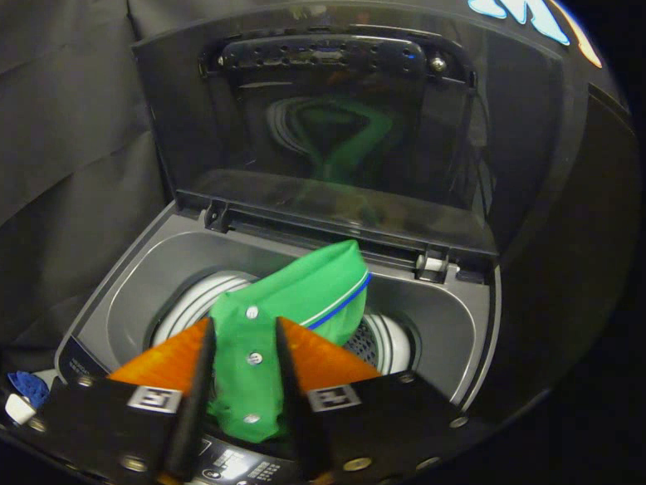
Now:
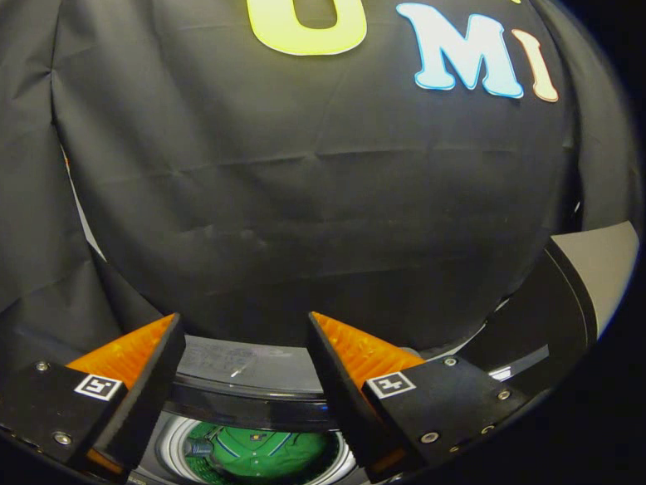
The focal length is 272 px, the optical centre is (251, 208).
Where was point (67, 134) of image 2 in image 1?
[140, 24]
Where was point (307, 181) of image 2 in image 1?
hidden
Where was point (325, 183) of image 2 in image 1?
hidden
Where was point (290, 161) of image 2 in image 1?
hidden
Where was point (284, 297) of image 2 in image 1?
hidden
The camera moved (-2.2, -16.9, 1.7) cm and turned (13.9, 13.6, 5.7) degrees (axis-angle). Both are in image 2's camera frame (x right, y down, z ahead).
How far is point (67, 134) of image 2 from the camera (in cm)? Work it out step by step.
Same point in image 1: (140, 24)
Lens distortion: too large to triangulate
Estimated depth ≈ 48.9 cm
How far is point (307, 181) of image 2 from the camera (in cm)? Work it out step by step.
Same point in image 1: hidden, so can't triangulate
Estimated depth ≈ 61.6 cm
